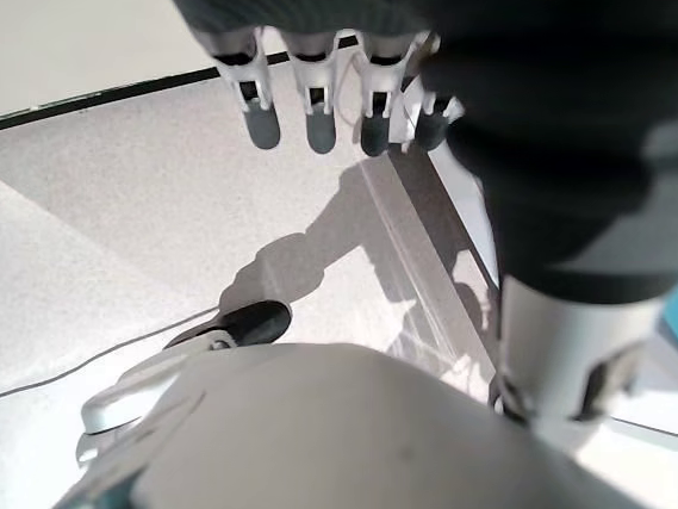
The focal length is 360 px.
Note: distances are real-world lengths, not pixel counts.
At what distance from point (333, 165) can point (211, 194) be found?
8.53 inches

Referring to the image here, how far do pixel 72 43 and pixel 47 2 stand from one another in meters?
0.065

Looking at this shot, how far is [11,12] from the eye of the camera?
44.5 centimetres

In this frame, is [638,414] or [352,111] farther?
[352,111]

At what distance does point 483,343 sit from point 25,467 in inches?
28.51

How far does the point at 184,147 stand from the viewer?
63.5cm

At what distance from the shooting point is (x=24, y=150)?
585 millimetres

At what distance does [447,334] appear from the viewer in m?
0.661

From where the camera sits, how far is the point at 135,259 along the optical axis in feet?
1.947

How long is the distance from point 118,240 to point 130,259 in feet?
0.116

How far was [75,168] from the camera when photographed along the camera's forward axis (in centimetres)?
59.8

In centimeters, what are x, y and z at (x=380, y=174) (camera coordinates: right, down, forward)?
(7.8, -14.8, 68.2)

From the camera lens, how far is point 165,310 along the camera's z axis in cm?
58.5

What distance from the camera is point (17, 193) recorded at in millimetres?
571

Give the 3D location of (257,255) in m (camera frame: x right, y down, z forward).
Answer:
(-0.138, 0.002, 0.627)

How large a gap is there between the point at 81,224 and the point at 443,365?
2.099 feet

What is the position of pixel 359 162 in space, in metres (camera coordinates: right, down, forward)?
(0.038, -0.168, 0.679)

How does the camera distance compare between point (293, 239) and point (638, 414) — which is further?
point (293, 239)

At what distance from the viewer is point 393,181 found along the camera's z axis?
0.685m

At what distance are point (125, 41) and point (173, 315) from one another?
400mm
